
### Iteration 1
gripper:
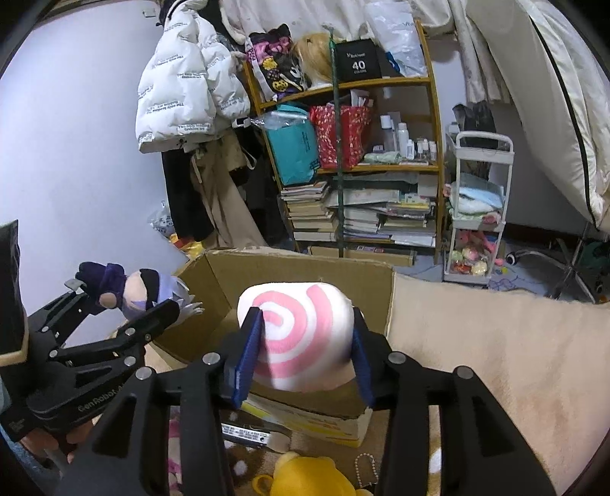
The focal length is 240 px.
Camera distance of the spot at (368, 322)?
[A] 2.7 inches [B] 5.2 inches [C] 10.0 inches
C
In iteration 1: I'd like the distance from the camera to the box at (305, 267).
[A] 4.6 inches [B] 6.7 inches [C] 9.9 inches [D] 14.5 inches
C

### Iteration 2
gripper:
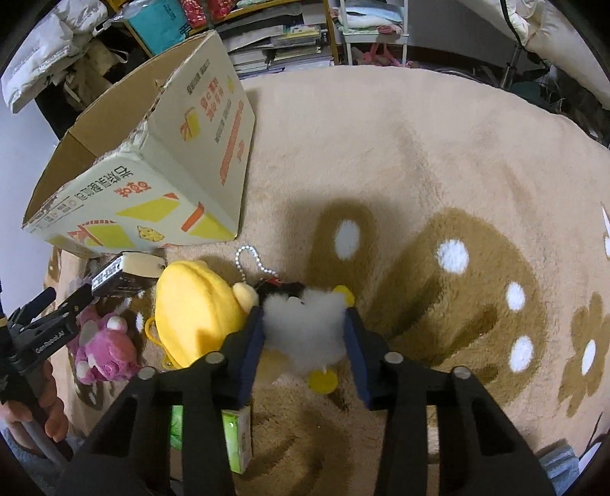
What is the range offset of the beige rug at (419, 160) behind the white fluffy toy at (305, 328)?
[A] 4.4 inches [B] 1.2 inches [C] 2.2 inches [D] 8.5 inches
C
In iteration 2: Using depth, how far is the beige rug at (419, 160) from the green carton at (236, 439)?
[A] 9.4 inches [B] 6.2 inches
A

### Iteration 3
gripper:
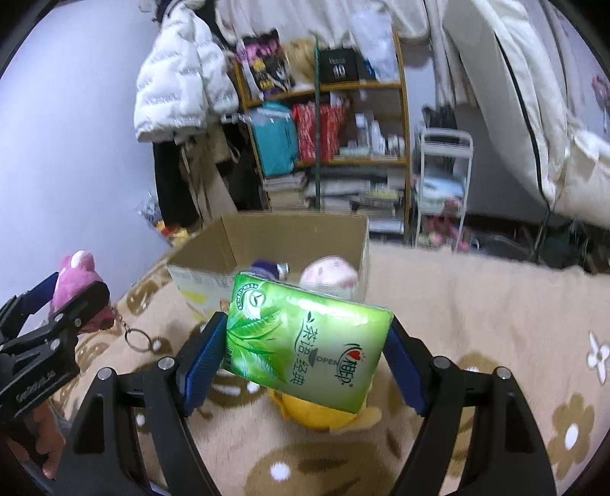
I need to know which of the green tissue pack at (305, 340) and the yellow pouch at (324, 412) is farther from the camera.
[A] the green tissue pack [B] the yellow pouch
B

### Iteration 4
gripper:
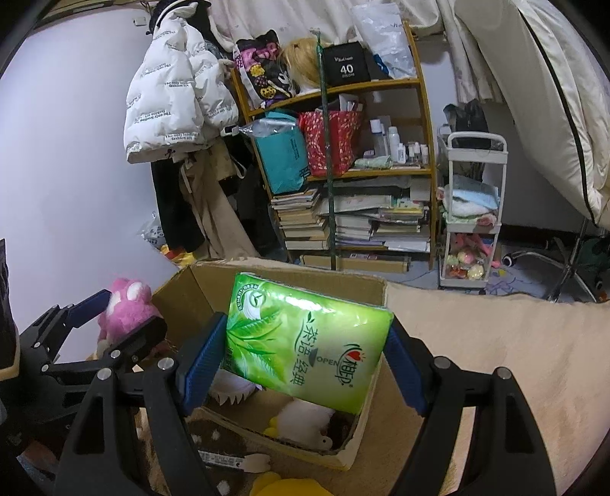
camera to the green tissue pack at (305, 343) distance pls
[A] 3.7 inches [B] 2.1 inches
A
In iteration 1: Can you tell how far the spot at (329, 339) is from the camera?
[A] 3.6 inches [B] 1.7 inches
A
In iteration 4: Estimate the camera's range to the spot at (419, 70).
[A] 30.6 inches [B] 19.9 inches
B
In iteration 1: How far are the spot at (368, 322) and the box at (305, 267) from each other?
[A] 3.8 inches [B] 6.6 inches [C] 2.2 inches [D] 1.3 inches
A
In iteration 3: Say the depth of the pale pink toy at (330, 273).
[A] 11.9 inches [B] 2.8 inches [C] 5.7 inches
A
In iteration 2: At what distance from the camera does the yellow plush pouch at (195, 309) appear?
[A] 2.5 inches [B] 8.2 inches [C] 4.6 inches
C
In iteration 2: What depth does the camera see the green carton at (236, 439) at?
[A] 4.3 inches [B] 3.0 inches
A
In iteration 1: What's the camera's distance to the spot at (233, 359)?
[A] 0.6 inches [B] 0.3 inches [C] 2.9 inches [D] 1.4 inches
C
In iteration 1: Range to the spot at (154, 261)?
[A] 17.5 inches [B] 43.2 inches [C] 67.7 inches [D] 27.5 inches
B
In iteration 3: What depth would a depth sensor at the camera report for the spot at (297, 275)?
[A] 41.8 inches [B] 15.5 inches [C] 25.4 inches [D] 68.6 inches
B
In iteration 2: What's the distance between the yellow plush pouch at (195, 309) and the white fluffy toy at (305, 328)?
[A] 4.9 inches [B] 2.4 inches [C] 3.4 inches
B
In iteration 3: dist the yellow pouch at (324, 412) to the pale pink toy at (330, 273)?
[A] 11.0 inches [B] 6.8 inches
B
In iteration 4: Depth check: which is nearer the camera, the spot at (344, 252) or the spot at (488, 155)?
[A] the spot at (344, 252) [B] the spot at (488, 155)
B
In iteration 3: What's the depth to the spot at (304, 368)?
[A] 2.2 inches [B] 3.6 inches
B
